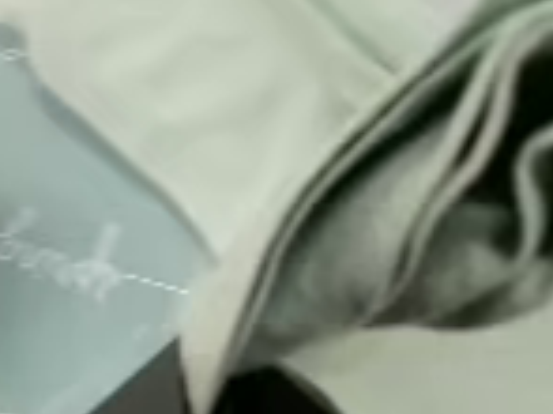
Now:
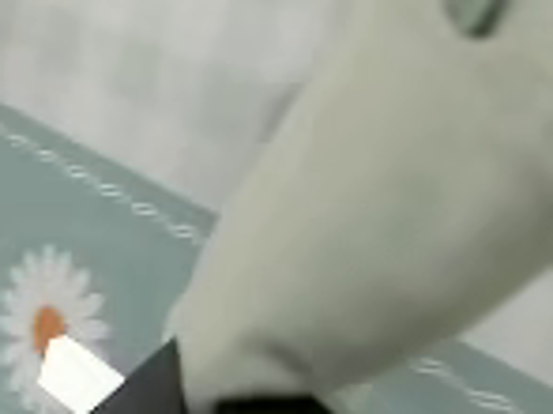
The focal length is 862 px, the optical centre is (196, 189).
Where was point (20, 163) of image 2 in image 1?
out of view
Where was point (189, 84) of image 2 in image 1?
out of view
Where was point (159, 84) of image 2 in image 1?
out of view
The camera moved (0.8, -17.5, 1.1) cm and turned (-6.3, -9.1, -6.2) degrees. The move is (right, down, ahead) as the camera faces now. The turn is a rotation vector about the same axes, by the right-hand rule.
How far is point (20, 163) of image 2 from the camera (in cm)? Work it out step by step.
Match in image 1: out of view, so can't triangulate
Depth by eye ≈ 61.9 cm
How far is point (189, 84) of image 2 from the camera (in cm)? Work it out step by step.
Match in image 1: out of view, so can't triangulate
Depth by eye ≈ 50.0 cm
